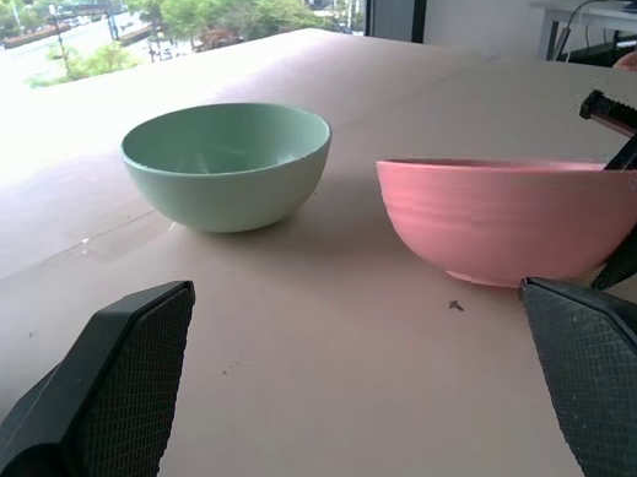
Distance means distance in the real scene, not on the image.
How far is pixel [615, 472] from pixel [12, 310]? 27.8 cm
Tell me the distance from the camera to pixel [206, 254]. 29.5 cm
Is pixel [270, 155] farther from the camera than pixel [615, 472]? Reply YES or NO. YES
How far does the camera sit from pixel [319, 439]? 18.3 cm
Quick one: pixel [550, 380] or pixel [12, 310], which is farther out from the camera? pixel [12, 310]
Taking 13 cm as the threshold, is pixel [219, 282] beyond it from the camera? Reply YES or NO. YES
